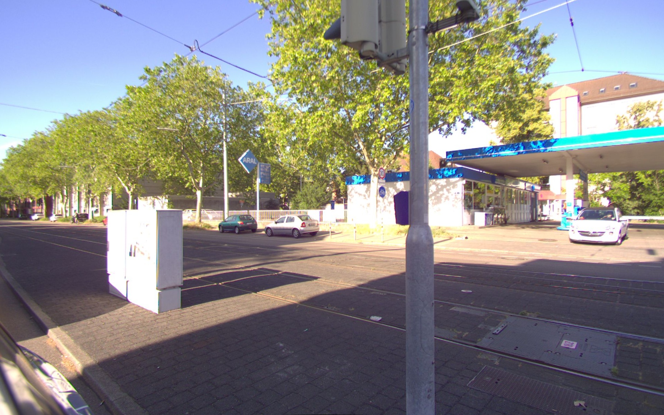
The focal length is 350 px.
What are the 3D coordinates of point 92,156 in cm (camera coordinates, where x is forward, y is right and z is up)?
(4077, -2765, 576)

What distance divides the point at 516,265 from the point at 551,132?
49.0m

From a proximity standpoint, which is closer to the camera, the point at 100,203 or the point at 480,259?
the point at 480,259

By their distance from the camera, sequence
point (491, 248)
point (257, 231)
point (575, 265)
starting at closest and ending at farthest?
point (575, 265)
point (491, 248)
point (257, 231)

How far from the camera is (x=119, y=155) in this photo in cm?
3769

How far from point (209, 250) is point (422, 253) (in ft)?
25.4

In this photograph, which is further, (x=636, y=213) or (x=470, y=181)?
(x=636, y=213)

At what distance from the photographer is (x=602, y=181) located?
37112mm

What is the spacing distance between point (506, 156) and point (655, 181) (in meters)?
31.4

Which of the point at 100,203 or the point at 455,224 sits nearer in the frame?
the point at 455,224

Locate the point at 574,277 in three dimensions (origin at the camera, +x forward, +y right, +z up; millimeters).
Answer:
(6927, 4981, -1385)

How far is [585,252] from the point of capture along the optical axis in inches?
490

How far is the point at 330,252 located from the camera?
38.5ft

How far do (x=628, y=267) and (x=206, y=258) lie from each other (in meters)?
11.3

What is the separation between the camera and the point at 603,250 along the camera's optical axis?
12740 mm

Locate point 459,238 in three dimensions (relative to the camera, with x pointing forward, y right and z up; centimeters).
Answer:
(1747, 673, -156)

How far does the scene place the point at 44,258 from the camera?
11.0m

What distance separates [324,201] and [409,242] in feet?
58.4

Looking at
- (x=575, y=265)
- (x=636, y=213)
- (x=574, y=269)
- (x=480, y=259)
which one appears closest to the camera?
(x=574, y=269)

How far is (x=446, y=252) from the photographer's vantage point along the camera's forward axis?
42.2 feet

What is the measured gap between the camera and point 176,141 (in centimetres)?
3598

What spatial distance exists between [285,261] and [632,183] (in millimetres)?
50854

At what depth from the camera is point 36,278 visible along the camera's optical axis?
295 inches
